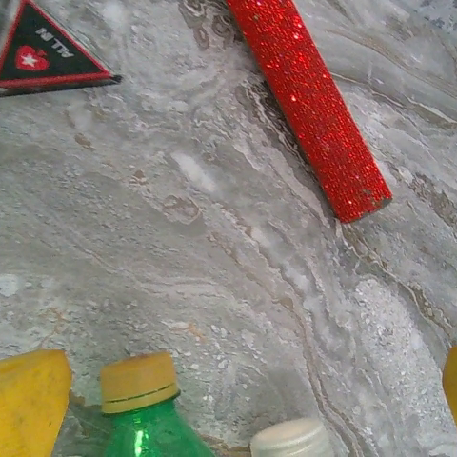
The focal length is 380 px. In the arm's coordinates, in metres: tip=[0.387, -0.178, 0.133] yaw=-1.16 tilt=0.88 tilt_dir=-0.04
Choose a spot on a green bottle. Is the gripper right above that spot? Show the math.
Green bottle: at (140, 390)
Going straight down, the gripper lands at: (170, 363)
Error right in the image ≈ -0.012 m
Error up in the image ≈ -0.010 m
Image right, in the arm's axes = (cos(yaw), sin(yaw)) = (cos(-1.16), sin(-1.16)) = (0.399, -0.917)
Image up, in the arm's axes = (-sin(yaw), cos(yaw)) = (0.917, 0.399)
Move = error right × image right + error up × image up = -0.012 × (0.399, -0.917) + (-0.010) × (0.917, 0.399) = (-0.014, 0.007) m
Target = tip + move = (0.387, -0.178) + (-0.014, 0.007) = (0.373, -0.171) m
Length of the move = √((-0.014)² + 0.007²) = 0.016 m
Lined up (within 0.02 m)? 0.016 < 0.02, so yes
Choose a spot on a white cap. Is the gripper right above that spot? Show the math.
White cap: at (300, 437)
Going straight down, the gripper lands at: (170, 363)
Error right in the image ≈ 0.067 m
Error up in the image ≈ -0.035 m
Image right, in the arm's axes = (cos(yaw), sin(yaw)) = (cos(-1.16), sin(-1.16)) = (0.399, -0.917)
Image up, in the arm's axes = (-sin(yaw), cos(yaw)) = (0.917, 0.399)
Move = error right × image right + error up × image up = 0.067 × (0.399, -0.917) + (-0.035) × (0.917, 0.399) = (-0.005, -0.075) m
Target = tip + move = (0.387, -0.178) + (-0.005, -0.075) = (0.382, -0.253) m
Length of the move = √((-0.005)² + (-0.075)²) = 0.075 m
Lined up (within 0.02 m)? 0.075 ≥ 0.02, so no
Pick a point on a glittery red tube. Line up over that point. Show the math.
Glittery red tube: at (294, 69)
Going straight down, the gripper lands at: (170, 363)
Error right in the image ≈ 0.069 m
Error up in the image ≈ 0.179 m
Image right, in the arm's axes = (cos(yaw), sin(yaw)) = (cos(-1.16), sin(-1.16)) = (0.399, -0.917)
Image up, in the arm's axes = (-sin(yaw), cos(yaw)) = (0.917, 0.399)
Move = error right × image right + error up × image up = 0.069 × (0.399, -0.917) + 0.179 × (0.917, 0.399) = (0.192, 0.008) m
Target = tip + move = (0.387, -0.178) + (0.192, 0.008) = (0.579, -0.170) m
Length of the move = √(0.192² + 0.008²) = 0.192 m
Lined up before the move (within 0.02 m)? 0.192 ≥ 0.02, so no
